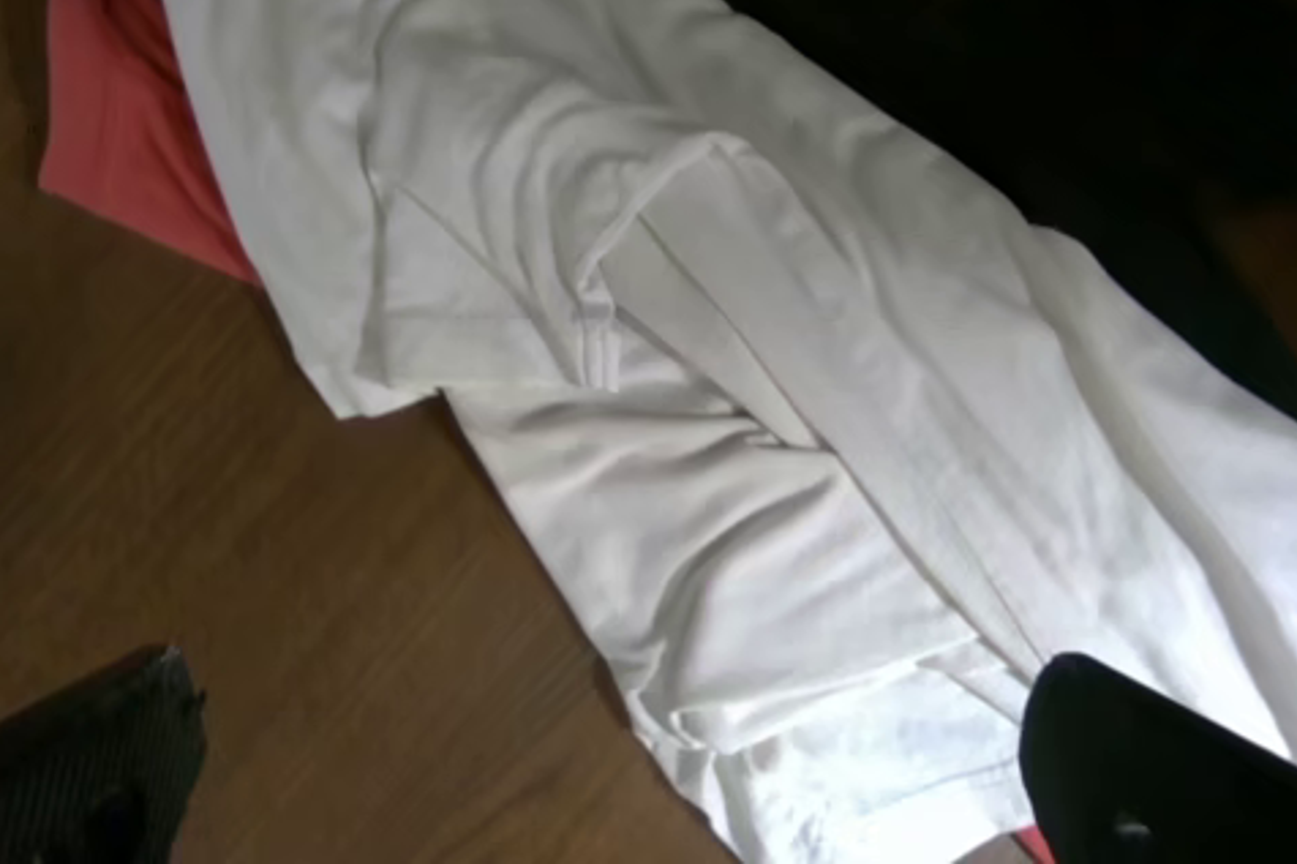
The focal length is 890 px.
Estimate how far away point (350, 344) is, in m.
0.285
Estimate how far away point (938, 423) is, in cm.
28.0
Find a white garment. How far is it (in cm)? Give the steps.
Pixel: (881, 472)
Edges: (598, 645), (967, 172)
Size in pixels = sqrt((967 - 598)^2 + (645 - 172)^2) = 600 px
Actual size ≈ 19.9 cm
Distance from the camera = focal length * actual size / size in pixels = 890 * 19.9 / 600 = 29.5 cm
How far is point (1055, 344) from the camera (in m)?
0.285
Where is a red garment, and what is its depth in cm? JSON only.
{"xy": [123, 156], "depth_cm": 28.7}
